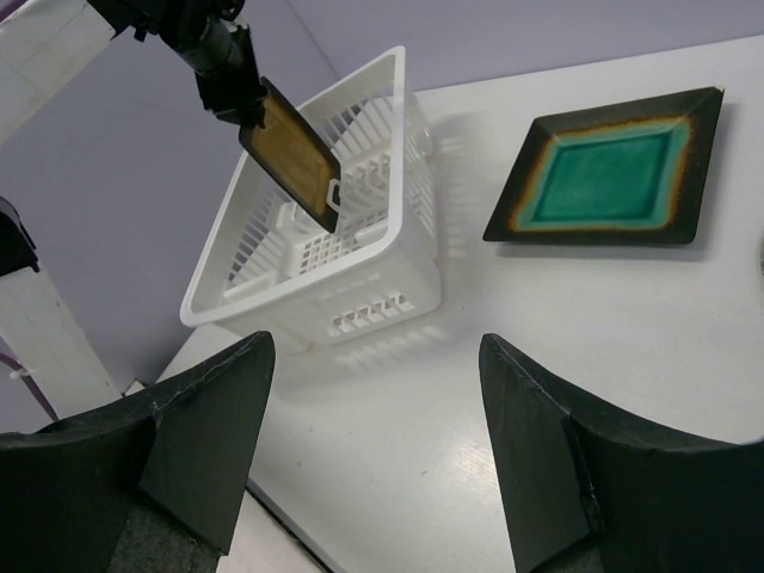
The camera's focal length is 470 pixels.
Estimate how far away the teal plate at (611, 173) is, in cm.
49.0
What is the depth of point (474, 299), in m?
0.52
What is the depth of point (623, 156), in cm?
50.4
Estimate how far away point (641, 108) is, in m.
0.52
